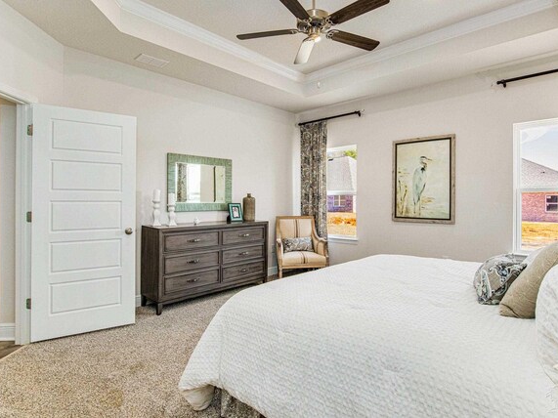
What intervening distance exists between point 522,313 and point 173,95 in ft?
13.6

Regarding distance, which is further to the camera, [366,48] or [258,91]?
[258,91]

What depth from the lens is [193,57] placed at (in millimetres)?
3647

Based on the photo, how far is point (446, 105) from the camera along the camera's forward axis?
4.20 metres

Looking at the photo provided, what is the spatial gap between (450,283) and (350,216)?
10.4ft

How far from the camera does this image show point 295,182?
590 cm

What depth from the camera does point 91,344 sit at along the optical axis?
2874 mm

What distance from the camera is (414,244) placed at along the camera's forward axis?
4472mm

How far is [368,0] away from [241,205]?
10.5 ft

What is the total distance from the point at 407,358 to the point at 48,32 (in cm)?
386

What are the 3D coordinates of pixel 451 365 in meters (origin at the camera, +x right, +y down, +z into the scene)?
(0.58, 0.52, 1.12)

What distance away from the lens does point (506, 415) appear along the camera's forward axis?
96 centimetres

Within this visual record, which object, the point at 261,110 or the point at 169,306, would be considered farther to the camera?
the point at 261,110

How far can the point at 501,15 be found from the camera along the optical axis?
124 inches

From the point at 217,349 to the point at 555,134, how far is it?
3.98 m

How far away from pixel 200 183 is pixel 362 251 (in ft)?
8.26

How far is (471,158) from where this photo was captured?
4010 mm

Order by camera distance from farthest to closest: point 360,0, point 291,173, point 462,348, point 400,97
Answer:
point 291,173
point 400,97
point 360,0
point 462,348

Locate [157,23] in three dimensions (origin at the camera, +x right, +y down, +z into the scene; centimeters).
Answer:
(-118, -180, 334)

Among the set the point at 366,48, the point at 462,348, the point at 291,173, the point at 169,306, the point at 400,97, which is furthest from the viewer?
the point at 291,173

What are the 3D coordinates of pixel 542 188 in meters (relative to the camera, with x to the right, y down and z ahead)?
(2.84, -0.23, 3.59)

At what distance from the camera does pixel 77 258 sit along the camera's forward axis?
311 centimetres
